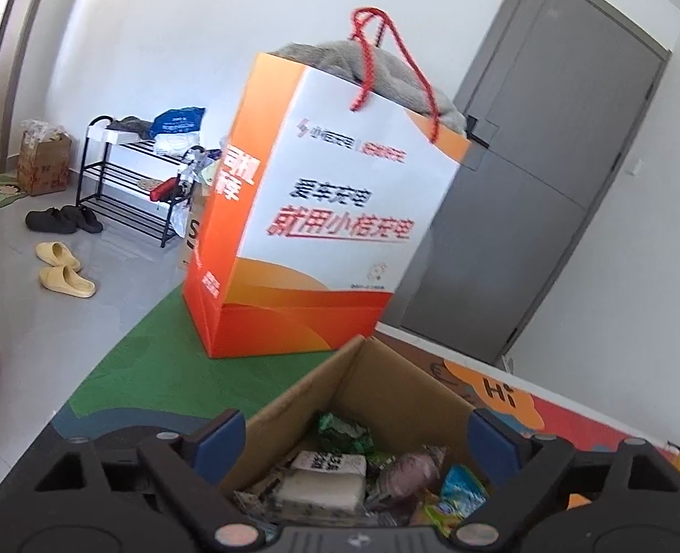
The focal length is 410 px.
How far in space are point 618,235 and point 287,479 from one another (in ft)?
5.87

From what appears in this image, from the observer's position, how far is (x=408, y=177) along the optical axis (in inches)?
14.27

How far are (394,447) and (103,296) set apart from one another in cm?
149.0

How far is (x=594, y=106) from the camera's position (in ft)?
5.06

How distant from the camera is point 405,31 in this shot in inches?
61.58

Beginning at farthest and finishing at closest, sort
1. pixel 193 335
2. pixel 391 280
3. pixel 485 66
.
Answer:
1. pixel 485 66
2. pixel 391 280
3. pixel 193 335

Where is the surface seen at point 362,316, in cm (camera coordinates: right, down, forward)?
(2.4, 4.3, 44.9)

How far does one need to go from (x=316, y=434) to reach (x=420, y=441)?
0.08 m

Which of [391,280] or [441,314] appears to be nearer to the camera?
[391,280]

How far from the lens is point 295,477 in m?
0.23

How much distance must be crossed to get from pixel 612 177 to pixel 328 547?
2.13 m

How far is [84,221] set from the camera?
1730 mm

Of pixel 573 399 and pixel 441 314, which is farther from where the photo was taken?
pixel 441 314

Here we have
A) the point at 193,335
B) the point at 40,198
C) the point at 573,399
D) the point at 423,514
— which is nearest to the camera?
the point at 423,514

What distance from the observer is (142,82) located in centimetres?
177.5

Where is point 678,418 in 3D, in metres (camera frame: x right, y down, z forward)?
(0.960, 0.375, 0.817)

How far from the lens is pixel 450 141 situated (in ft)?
1.20

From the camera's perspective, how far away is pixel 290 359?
1.334 feet

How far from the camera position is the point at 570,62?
1489 millimetres

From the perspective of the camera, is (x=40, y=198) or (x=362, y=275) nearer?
(x=362, y=275)

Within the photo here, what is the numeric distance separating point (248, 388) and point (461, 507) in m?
0.21

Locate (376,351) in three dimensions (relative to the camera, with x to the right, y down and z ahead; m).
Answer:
(0.027, 0.055, 0.300)

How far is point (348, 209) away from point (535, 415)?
1.257ft
